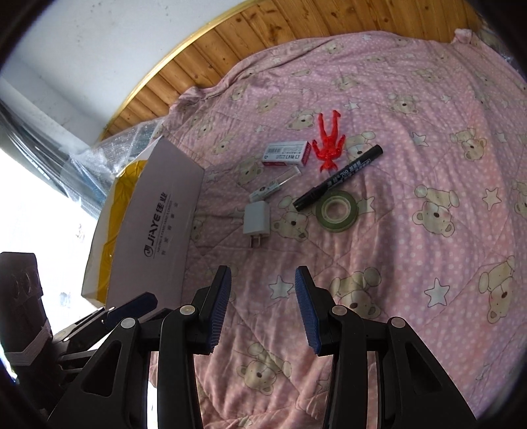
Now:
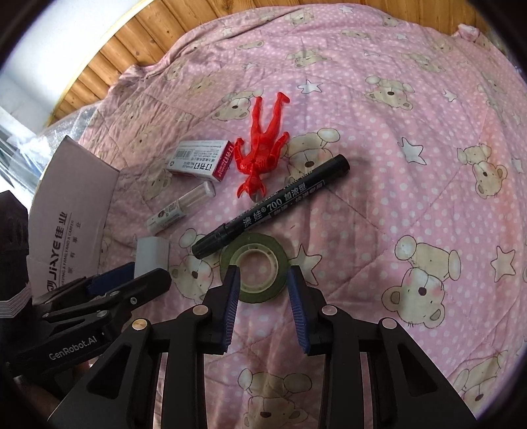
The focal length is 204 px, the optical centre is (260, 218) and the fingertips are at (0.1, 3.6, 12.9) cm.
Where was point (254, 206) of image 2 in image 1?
[332, 176]
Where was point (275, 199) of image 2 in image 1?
[344, 170]
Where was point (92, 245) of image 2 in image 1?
[185, 223]
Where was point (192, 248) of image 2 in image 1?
[293, 204]
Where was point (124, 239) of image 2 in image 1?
[224, 212]
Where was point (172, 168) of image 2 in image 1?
[266, 160]
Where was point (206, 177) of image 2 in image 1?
[294, 163]
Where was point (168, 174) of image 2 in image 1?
[261, 166]
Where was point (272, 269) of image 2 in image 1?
[347, 209]
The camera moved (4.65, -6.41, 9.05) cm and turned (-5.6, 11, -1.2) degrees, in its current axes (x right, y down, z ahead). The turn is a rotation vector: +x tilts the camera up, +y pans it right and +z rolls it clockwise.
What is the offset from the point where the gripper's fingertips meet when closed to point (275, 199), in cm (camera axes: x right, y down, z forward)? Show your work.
In image 1: (344, 170)
Lens distortion: too large to triangulate
Depth by eye ≈ 13.9 cm
Right of the camera = (x - centre x) × depth / focal length = (275 - 260) × 13.9 / 204 = 1.0 cm
Down from the camera = (y - centre y) × depth / focal length = (199 - 218) × 13.9 / 204 = -1.3 cm
From the fingertips = (right, down, depth) - fingertips = (1.0, -1.3, 13.9) - (0.1, 3.6, 12.9) = (0.9, -4.9, 1.0) cm
Would closing now pinch that exact spot? no
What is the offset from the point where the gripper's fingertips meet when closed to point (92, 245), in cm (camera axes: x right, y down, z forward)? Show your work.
In image 1: (185, 223)
Lens distortion: too large to triangulate
Depth by eye ≈ 21.0 cm
Right of the camera ≈ -23.6 cm
Down from the camera ≈ 3.8 cm
From the fingertips = (right, down, depth) - fingertips = (-23.6, 3.8, 21.0) - (0.1, 3.6, 12.9) = (-23.7, 0.2, 8.1) cm
Would closing now pinch that exact spot? no
